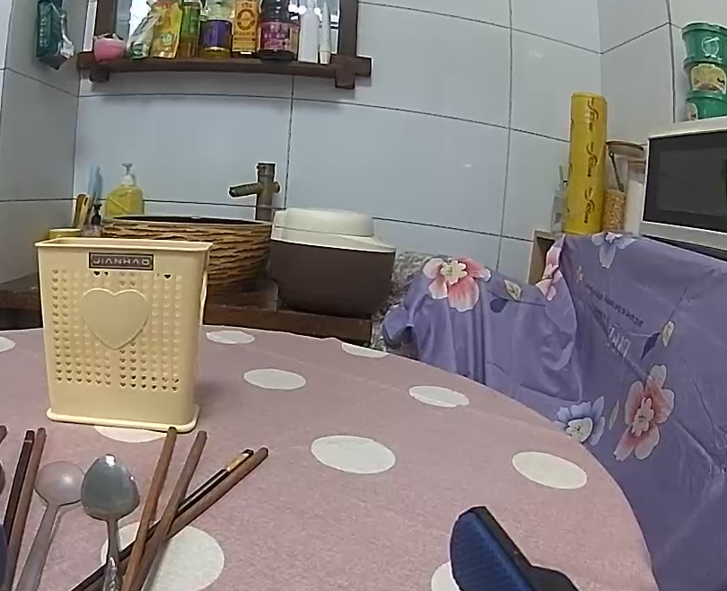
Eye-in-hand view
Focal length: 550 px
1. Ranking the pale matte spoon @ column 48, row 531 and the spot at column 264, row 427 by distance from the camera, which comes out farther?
The spot at column 264, row 427
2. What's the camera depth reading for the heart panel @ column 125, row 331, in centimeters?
Approximately 40.9 cm
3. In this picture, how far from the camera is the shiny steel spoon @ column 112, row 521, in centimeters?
Approximately 28.2 cm
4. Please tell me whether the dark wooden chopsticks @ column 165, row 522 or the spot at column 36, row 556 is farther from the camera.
The dark wooden chopsticks @ column 165, row 522
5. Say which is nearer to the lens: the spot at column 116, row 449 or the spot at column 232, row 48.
The spot at column 116, row 449
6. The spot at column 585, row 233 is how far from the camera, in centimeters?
Approximately 127.8 cm
